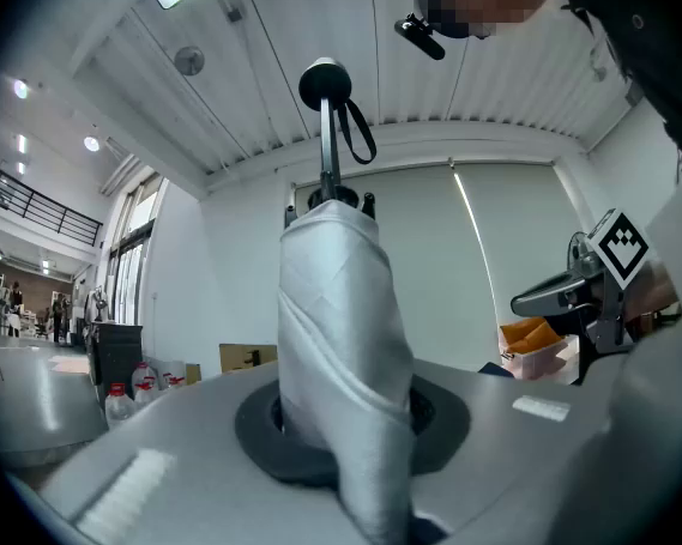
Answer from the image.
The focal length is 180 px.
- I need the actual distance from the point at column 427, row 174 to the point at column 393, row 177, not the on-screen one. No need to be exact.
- 0.4 m
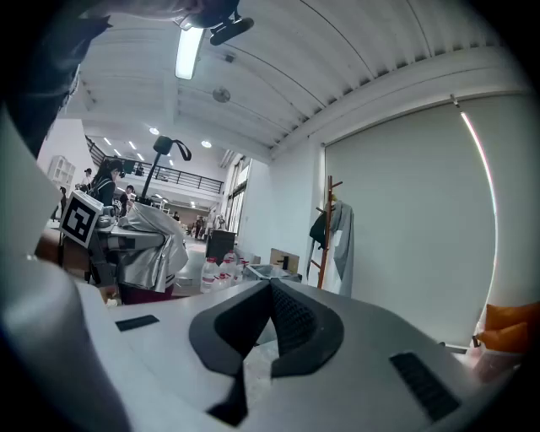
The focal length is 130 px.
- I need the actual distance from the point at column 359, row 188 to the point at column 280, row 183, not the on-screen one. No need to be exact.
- 1.2 m
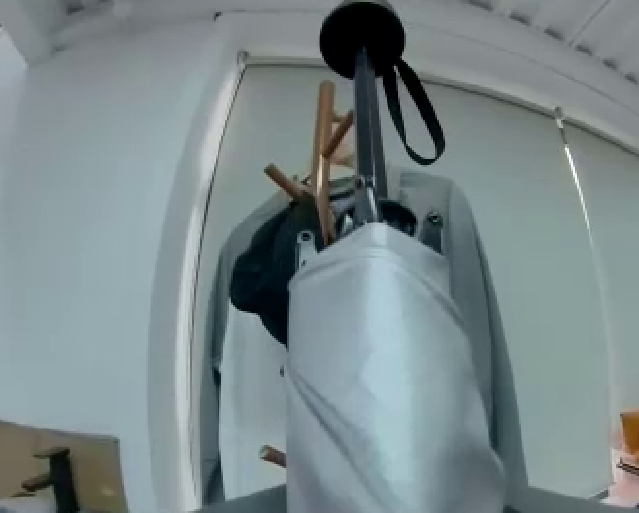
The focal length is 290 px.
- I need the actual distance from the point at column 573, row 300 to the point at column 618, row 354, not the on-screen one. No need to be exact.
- 0.4 m
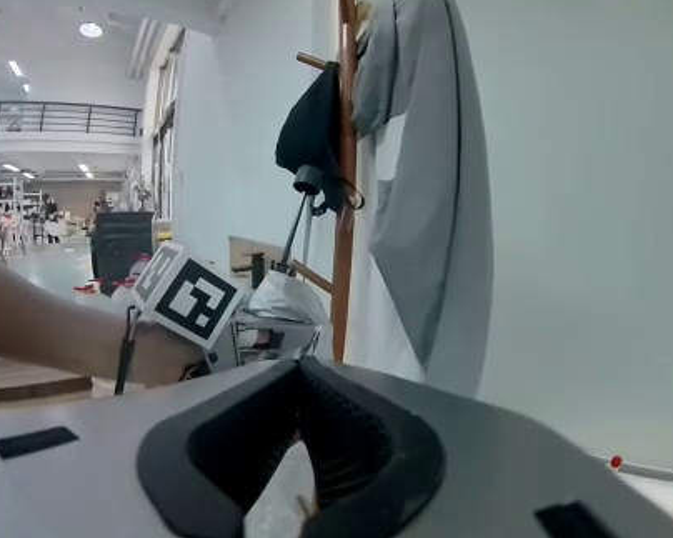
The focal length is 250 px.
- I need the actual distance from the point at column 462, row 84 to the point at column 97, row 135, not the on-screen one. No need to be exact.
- 6.3 m
